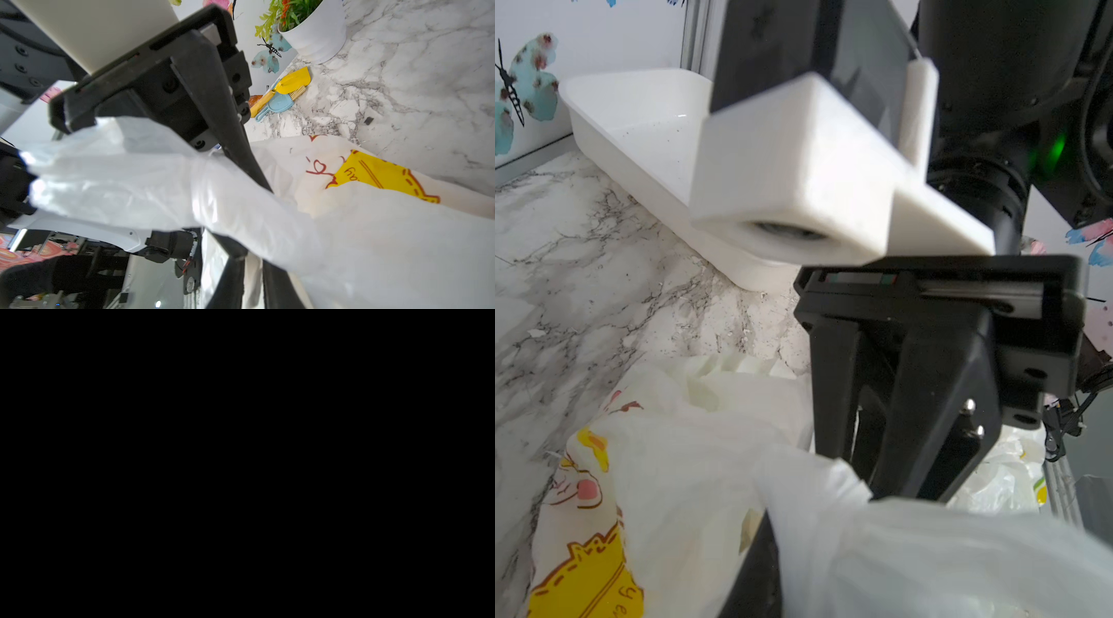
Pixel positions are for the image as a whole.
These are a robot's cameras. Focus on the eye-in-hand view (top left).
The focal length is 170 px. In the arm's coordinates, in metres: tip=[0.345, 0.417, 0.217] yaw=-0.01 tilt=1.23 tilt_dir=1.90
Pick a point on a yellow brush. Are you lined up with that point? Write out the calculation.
Yellow brush: at (289, 83)
Where the gripper would land, going straight down: (362, 274)
Offset right in the image: about -0.029 m
Offset up in the image: about 0.381 m
Image right, in the arm's axes = (cos(yaw), sin(yaw)) = (cos(-0.01), sin(-0.01)) = (1.000, -0.010)
Image up, in the arm's axes = (-sin(yaw), cos(yaw)) = (0.010, 1.000)
Move = offset right * image right + offset up * image up = -0.029 * (1.000, -0.010) + 0.381 * (0.010, 1.000) = (-0.025, 0.381) m
New position = tip + move = (0.345, 0.417) + (-0.025, 0.381) = (0.320, 0.798) m
Distance to move = sqrt((-0.025)^2 + 0.381^2) = 0.382 m
Lined up (within 0.02 m)? 0.382 >= 0.02, so no
